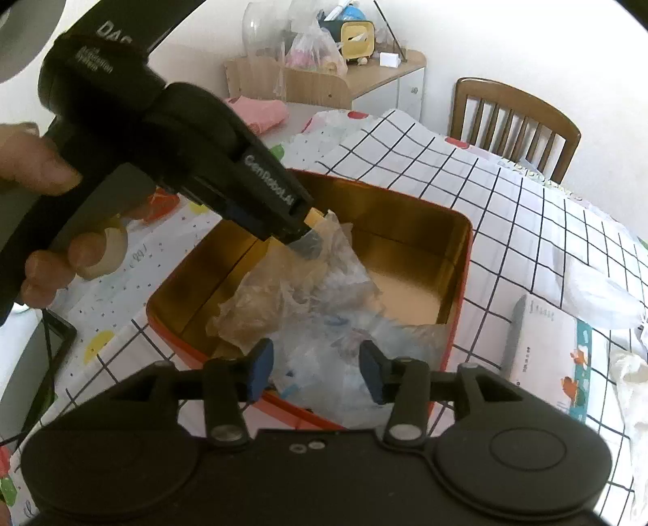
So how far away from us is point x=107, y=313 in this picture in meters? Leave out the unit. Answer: 0.248
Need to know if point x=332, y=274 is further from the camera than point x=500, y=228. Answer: no
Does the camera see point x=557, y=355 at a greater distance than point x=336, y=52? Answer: no
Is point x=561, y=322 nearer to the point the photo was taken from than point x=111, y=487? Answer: no
